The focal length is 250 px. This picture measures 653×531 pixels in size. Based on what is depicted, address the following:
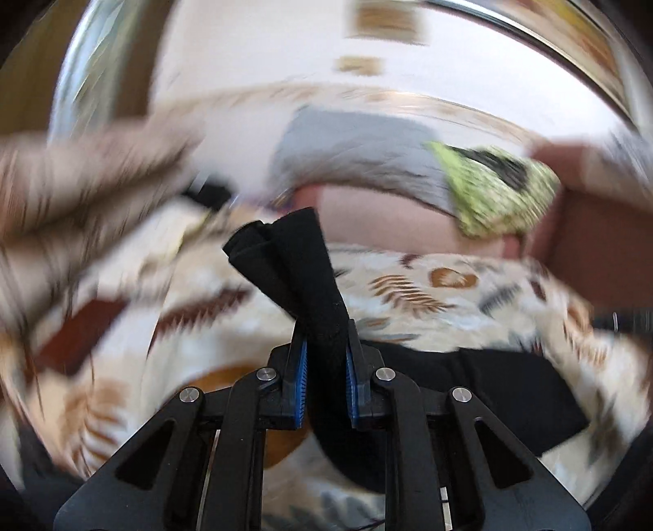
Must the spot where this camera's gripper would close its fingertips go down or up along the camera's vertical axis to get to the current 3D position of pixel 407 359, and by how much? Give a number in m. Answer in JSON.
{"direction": "down", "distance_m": 0.042}

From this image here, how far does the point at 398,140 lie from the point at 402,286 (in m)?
0.55

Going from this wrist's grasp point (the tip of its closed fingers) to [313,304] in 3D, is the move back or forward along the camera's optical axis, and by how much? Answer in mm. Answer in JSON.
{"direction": "back", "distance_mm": 38}

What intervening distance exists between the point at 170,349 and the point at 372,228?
0.65 m

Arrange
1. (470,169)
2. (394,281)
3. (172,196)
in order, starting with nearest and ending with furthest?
(394,281)
(172,196)
(470,169)

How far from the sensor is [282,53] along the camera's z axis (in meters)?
0.84

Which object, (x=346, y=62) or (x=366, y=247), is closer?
(x=366, y=247)

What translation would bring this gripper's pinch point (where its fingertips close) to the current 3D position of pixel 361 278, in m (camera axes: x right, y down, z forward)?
(0.067, -0.015, 0.310)

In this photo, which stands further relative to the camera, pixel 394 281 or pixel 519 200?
pixel 519 200

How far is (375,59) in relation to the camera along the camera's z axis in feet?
2.66

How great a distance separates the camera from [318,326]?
0.09 m

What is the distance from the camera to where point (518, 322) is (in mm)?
327

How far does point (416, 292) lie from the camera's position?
0.42 m

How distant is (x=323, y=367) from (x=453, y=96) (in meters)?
1.21

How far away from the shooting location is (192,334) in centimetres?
23.0

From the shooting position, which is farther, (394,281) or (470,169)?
(470,169)

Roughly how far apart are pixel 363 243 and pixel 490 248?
0.43 m

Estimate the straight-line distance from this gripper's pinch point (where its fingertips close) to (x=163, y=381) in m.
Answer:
0.15

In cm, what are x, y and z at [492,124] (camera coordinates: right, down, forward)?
(76.7, -64.6, 81.1)

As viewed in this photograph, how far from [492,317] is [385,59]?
3.622 ft

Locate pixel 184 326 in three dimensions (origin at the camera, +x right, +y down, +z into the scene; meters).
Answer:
(-0.150, 0.064, 0.237)

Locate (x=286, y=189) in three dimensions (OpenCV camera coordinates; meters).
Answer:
(-0.118, -0.251, 0.782)

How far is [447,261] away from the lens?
61.6 cm

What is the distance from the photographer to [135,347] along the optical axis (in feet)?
0.62

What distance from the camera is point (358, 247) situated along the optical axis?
2.118 feet

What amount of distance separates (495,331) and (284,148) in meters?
0.75

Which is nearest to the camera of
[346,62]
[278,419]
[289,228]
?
[278,419]
